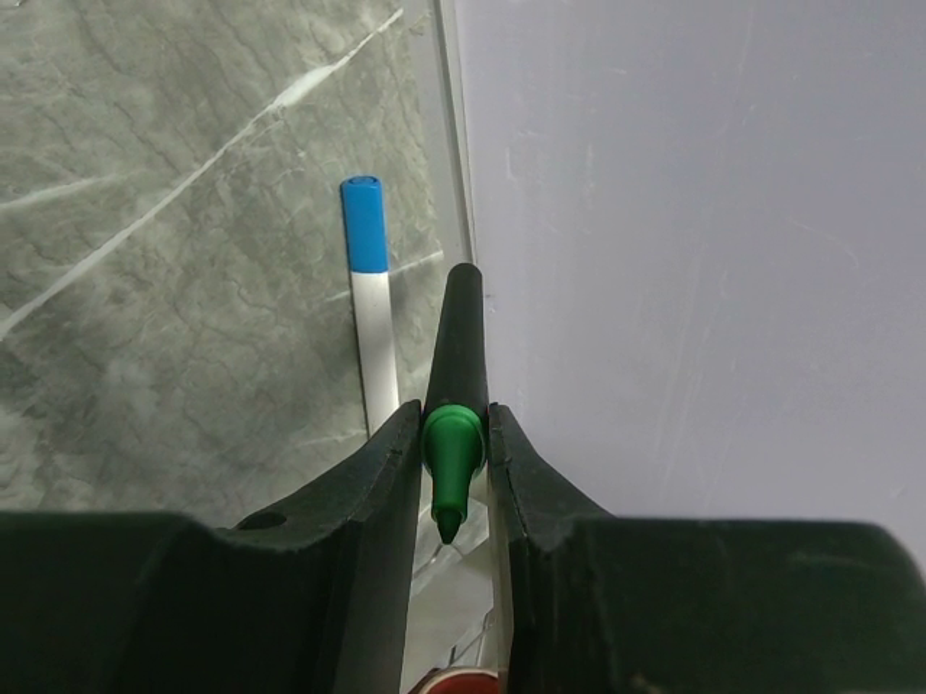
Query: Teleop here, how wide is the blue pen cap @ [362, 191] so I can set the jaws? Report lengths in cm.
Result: 1.3 centimeters
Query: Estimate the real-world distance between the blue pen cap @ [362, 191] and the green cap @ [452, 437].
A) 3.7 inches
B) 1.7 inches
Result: A
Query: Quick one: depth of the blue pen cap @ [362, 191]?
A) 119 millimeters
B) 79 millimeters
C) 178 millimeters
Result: C
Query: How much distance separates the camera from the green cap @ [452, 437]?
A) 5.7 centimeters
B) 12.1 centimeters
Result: B
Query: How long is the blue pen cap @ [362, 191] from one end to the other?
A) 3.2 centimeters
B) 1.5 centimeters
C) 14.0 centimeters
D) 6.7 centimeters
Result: A
